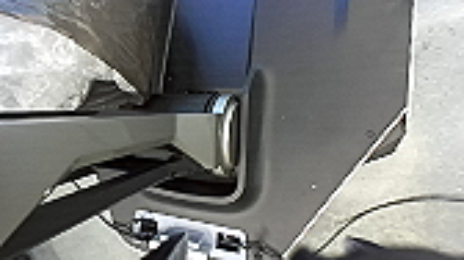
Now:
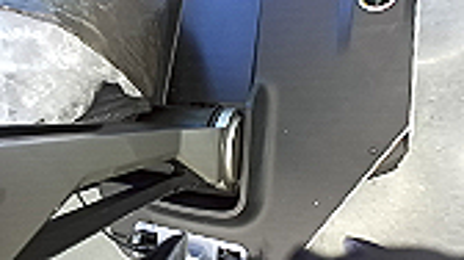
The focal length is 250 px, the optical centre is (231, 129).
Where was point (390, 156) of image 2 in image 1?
[386, 140]
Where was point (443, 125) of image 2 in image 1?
[443, 106]
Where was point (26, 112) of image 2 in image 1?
[22, 105]
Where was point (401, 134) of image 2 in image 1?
[398, 117]
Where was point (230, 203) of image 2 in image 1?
[228, 189]
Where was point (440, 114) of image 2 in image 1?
[441, 94]
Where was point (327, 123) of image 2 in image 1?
[324, 107]
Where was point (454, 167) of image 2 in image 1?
[453, 147]
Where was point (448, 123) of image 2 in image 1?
[449, 103]
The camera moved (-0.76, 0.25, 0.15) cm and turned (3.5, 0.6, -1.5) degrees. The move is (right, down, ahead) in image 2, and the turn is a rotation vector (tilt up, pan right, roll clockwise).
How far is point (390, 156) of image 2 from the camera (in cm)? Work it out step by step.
Match in image 1: (386, 140)
Lens distortion: small
Without the rotation = (386, 140) rotated by (-3.5, -0.6, 1.5) degrees = (383, 159)
Shift in x = 383 - 390 = -7 px, too small to triangulate
Depth ≈ 34.7 cm
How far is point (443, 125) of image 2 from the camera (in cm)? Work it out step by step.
Match in image 1: (443, 106)
Lens distortion: small
Without the rotation = (443, 106) rotated by (-3.5, -0.6, 1.5) degrees = (438, 127)
Shift in x = 438 - 443 = -5 px, too small to triangulate
Depth ≈ 56.9 cm
